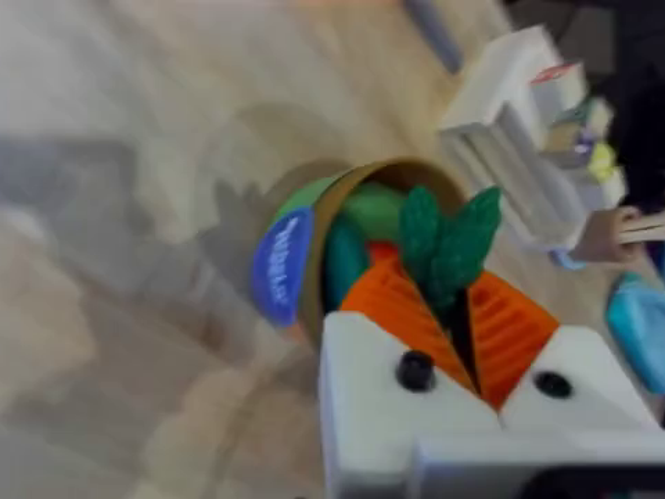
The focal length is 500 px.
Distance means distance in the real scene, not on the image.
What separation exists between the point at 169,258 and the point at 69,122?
9.8 cm

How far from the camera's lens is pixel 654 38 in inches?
99.15

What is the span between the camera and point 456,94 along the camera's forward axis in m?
0.467

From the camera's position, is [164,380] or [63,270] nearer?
[63,270]

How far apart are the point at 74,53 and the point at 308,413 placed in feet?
0.965

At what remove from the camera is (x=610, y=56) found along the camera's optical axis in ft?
6.902

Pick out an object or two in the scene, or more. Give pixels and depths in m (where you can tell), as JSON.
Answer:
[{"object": "dark green vegetable", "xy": [448, 239]}, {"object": "orange-brown bucket", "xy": [316, 208], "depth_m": 0.287}]

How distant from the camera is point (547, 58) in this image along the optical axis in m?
0.456

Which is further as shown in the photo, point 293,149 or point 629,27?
point 629,27

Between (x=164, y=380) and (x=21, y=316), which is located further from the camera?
(x=164, y=380)

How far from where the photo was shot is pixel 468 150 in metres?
0.466

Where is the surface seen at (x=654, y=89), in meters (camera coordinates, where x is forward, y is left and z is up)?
(2.533, -1.553, 0.773)

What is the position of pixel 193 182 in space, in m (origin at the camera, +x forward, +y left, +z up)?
(0.327, 0.091, 0.044)

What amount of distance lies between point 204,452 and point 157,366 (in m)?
0.073

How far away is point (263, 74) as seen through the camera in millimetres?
352

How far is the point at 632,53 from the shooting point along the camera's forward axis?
7.916 ft

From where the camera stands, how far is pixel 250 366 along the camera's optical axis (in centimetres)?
36.0

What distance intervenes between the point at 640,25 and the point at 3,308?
2.899 m
